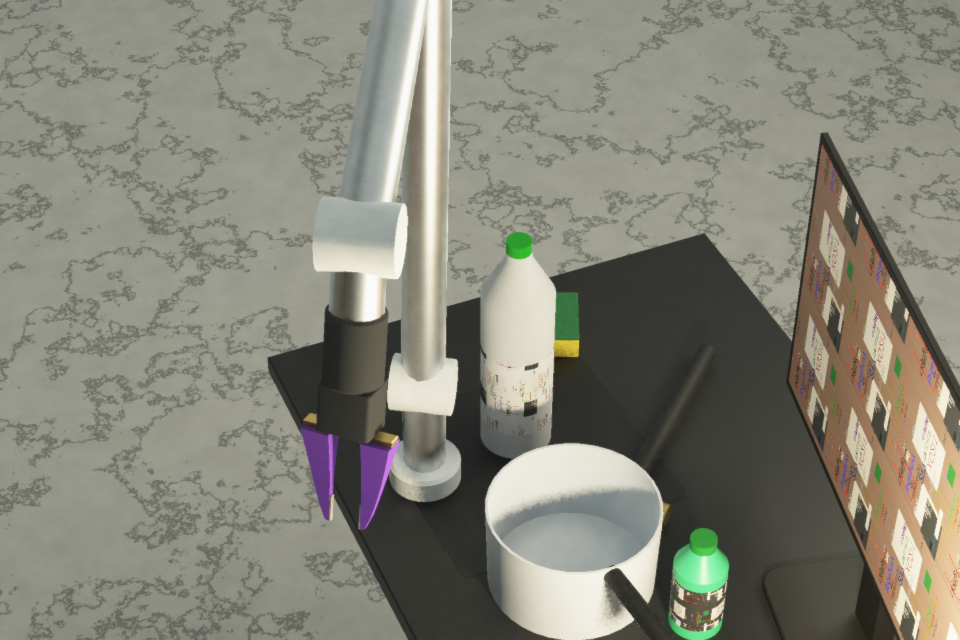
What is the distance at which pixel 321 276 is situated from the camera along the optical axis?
12.971 feet

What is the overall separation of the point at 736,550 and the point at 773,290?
1567 millimetres

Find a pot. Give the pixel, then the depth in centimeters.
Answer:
(574, 533), 242.8 centimeters

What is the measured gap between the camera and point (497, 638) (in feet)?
7.60

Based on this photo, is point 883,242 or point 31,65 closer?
point 883,242

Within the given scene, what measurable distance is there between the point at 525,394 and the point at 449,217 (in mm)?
1664

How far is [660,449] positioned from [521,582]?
12.62 inches

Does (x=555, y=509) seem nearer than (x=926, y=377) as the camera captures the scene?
No

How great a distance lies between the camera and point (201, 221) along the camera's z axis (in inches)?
160.54

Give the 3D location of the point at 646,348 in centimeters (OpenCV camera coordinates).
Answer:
(21.6, 3.7, 267.5)

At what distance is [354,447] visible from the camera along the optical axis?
100.00 inches

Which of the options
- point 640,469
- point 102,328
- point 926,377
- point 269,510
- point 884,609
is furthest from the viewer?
point 102,328

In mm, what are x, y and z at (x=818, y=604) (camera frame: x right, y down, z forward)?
(385, 324, 2340)

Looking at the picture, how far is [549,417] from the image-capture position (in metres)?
2.52

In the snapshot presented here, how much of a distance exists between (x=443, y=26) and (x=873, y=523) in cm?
69.7

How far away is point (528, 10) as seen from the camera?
464.1 cm

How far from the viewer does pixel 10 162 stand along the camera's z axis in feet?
13.84

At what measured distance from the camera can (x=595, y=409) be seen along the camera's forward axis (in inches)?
101.95
